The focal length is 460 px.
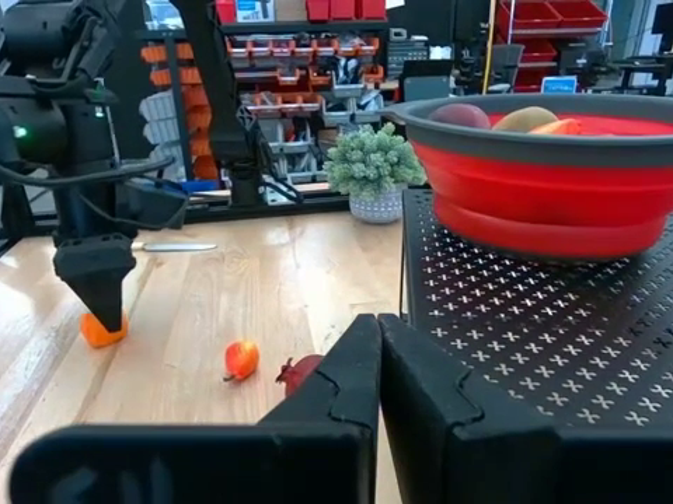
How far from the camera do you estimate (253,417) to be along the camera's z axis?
347mm

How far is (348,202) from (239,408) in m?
0.474

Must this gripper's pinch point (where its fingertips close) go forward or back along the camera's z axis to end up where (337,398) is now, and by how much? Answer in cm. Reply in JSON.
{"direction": "back", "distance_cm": 4.4}

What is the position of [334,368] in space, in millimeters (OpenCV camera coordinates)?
(0, 19, 75)

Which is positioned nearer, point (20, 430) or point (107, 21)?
point (20, 430)

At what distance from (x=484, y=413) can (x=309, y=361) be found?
0.296 m

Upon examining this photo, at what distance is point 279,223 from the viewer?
0.737 m

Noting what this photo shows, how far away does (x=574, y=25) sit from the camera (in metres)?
4.509

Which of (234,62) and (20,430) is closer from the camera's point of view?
(20,430)

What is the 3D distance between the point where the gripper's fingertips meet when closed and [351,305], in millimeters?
390

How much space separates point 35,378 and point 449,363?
437 mm

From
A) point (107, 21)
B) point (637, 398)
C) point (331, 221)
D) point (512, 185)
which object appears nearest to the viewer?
point (637, 398)

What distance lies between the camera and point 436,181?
0.282m

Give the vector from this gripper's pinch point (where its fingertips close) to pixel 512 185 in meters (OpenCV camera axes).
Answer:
(0.082, -0.053, 0.125)

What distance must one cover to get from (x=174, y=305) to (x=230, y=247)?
168 millimetres

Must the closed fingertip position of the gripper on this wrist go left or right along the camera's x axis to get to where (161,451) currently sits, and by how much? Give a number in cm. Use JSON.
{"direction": "left", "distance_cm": 2.2}

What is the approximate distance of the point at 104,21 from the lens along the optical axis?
36.6 centimetres

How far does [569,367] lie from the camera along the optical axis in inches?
7.30

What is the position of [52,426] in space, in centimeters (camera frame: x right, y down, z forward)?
(-21.9, 13.5, 34.3)

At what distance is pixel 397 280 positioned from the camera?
1.801 feet

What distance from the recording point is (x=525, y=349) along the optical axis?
0.198 meters

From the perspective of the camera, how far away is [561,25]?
449.1cm

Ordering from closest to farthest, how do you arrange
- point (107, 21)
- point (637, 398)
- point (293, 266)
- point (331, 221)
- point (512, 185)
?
point (637, 398) → point (512, 185) → point (107, 21) → point (293, 266) → point (331, 221)

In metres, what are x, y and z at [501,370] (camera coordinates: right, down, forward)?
(0.067, 0.049, 0.186)

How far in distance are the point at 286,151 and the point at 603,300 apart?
2.182 m

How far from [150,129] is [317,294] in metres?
2.537

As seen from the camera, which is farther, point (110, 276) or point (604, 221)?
point (110, 276)
